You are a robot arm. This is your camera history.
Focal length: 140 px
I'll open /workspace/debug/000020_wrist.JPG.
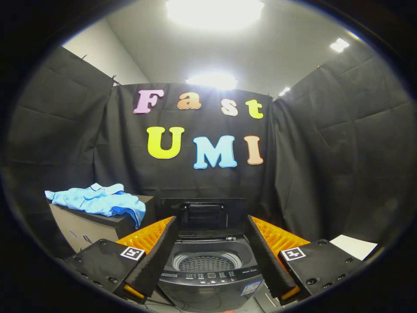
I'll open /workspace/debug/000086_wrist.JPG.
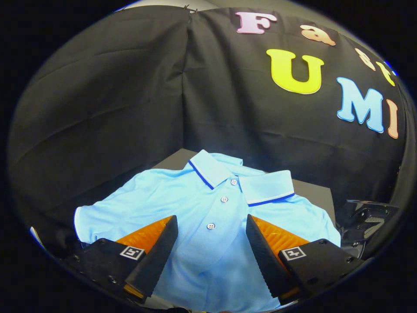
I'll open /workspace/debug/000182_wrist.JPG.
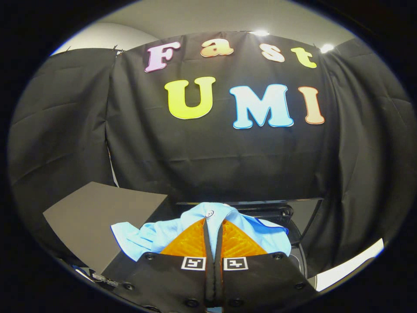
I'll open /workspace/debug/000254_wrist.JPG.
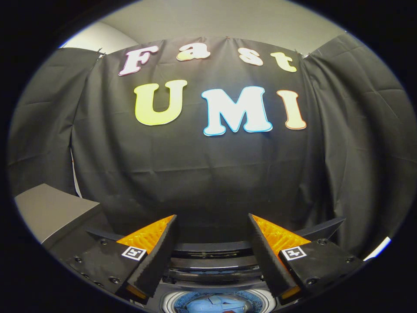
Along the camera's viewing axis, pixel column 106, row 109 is 2 ft out.
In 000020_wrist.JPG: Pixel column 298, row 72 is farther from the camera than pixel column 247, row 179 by 3 ft.
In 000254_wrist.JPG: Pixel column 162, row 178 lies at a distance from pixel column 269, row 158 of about 2 ft.
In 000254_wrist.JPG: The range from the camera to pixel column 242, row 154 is 2 ft.
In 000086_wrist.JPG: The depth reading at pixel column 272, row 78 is 2 ft.
